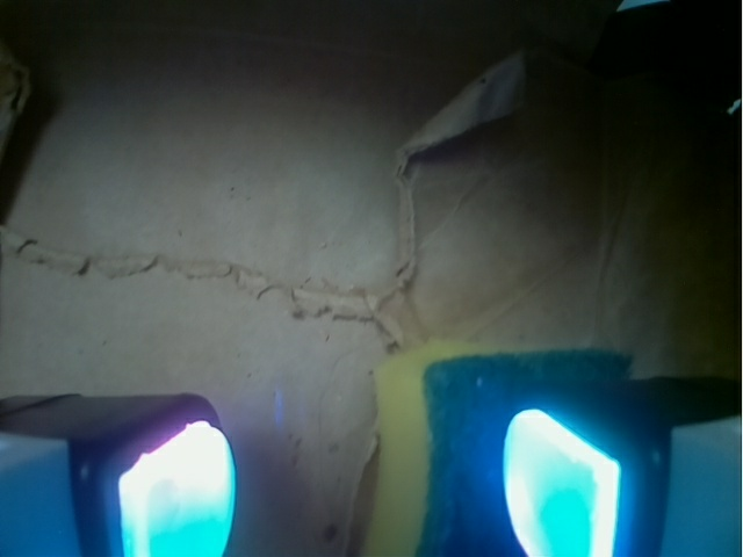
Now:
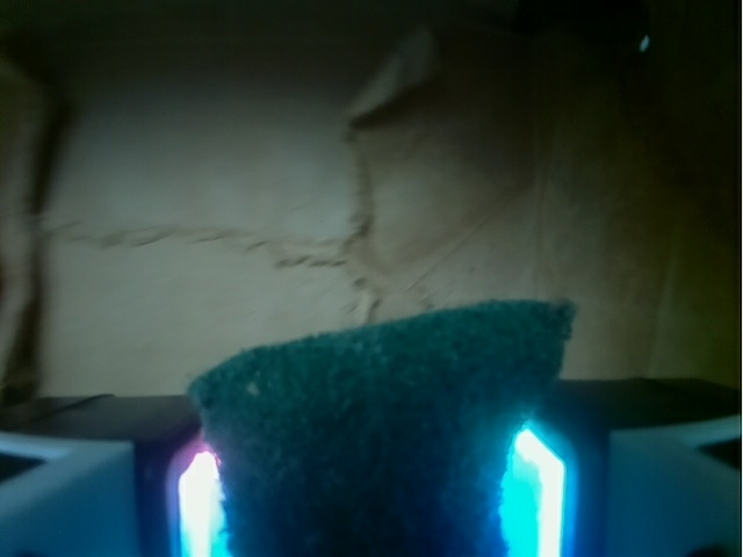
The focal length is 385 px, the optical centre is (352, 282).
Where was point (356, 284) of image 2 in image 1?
[387, 348]
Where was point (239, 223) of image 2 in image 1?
[250, 259]
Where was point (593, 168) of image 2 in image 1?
[669, 235]
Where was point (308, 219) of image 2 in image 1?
[335, 262]
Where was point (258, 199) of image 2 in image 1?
[276, 231]
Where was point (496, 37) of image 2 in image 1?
[568, 75]
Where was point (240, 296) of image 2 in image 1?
[244, 349]
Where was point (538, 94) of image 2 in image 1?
[611, 144]
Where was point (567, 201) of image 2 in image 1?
[636, 268]
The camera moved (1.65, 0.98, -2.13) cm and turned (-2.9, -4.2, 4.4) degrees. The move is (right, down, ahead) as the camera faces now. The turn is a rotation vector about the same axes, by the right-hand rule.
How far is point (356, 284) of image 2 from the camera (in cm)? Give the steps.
In image 1: (387, 348)
Lens distortion: small
With the camera's turn undone = (387, 348) rotated by (2.9, 4.2, -4.4) degrees = (420, 325)
Shift in x = 420 - 356 = 64 px
Pixels from centre = 420 - 352 = 68 px
Depth = (focal length * move right - pixels from centre * move ahead) / shift = (385 * 1.65 - 68 * (-2.13)) / 64 = (635.25 - (-144.84)) / 64 = 780.09 / 64 = 12.2 cm
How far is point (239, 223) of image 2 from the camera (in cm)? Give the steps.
In image 1: (250, 259)
Lens distortion: small
With the camera's turn undone = (250, 259) rotated by (2.9, 4.2, -4.4) degrees = (277, 247)
Shift in x = 277 - 239 = 38 px
Pixels from centre = 277 - 352 = -75 px
Depth = (focal length * move right - pixels from centre * move ahead) / shift = (385 * 1.65 - (-75) * (-2.13)) / 38 = (635.25 - 159.75) / 38 = 475.5 / 38 = 12.5 cm
